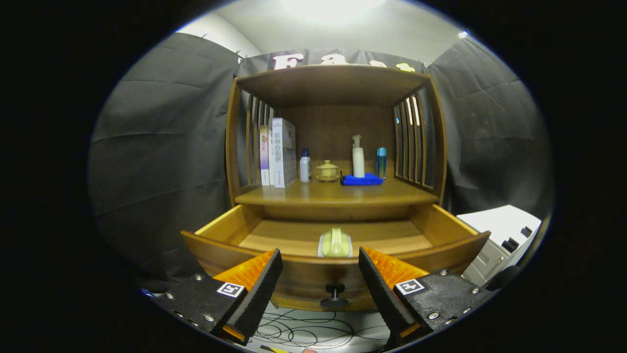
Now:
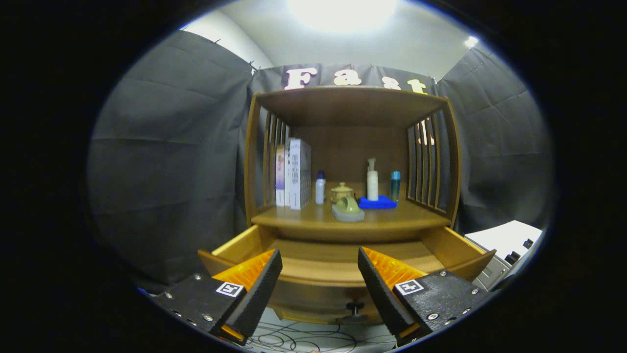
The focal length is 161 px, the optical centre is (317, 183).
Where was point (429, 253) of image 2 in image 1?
[418, 233]
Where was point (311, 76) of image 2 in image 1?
[298, 61]
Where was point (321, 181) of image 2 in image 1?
[305, 159]
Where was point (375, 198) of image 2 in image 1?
[361, 175]
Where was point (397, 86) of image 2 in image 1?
[386, 69]
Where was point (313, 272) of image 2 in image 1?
[296, 249]
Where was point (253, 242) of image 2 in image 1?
[237, 222]
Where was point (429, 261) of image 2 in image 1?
[419, 241]
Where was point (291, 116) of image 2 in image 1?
[274, 97]
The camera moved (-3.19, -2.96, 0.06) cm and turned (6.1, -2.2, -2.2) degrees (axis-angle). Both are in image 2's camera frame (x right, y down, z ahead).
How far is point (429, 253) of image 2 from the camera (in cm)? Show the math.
Match in image 1: (418, 233)
Lens distortion: too large to triangulate
Estimated depth: about 33.0 cm
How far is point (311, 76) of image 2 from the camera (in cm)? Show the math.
Match in image 1: (298, 61)
Lens distortion: too large to triangulate
Estimated depth: about 111.6 cm
